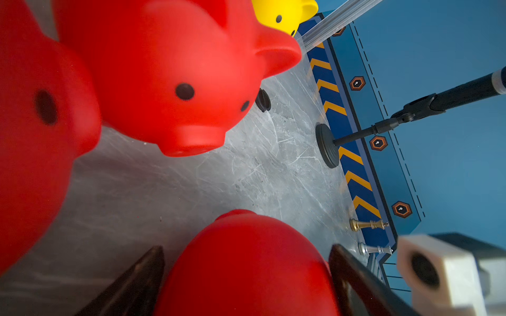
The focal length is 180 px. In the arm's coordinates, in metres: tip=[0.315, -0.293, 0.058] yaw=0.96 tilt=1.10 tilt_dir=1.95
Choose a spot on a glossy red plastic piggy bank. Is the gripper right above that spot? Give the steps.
Glossy red plastic piggy bank: at (250, 268)
Spot straight below the gripper: (247, 255)
Offset right in the picture ≈ -0.017 m
Offset up in the picture ≈ -0.002 m
Picture right, in the arm's axes = (cos(yaw), sin(yaw)) = (cos(0.96), sin(0.96)) = (0.574, 0.819)
Picture up, in the arm's axes = (-sin(yaw), cos(yaw)) = (-0.819, 0.574)
Move = offset right × picture right + offset up × picture up = -0.017 × (0.574, 0.819) + (-0.002) × (-0.819, 0.574) = (-0.008, -0.015) m
Goal = tip + move = (0.315, -0.293) + (-0.008, -0.015) = (0.307, -0.308) m
Distance to move = √((-0.008)² + (-0.015)²) = 0.017 m
Lined up (within 0.02 m)? 0.017 < 0.02, so yes
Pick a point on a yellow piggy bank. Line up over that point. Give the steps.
Yellow piggy bank: at (282, 14)
Spot straight below the gripper: (247, 255)
Offset right in the picture ≈ 0.052 m
Offset up in the picture ≈ 0.233 m
Picture right, in the arm's axes = (cos(yaw), sin(yaw)) = (cos(0.96), sin(0.96)) = (0.574, 0.819)
Picture up, in the arm's axes = (-sin(yaw), cos(yaw)) = (-0.819, 0.574)
Move = offset right × picture right + offset up × picture up = 0.052 × (0.574, 0.819) + 0.233 × (-0.819, 0.574) = (-0.161, 0.176) m
Goal = tip + move = (0.315, -0.293) + (-0.161, 0.176) = (0.154, -0.117) m
Distance to move = √((-0.161)² + 0.176²) = 0.239 m
Already lined up (within 0.02 m)? 0.239 ≥ 0.02, so no
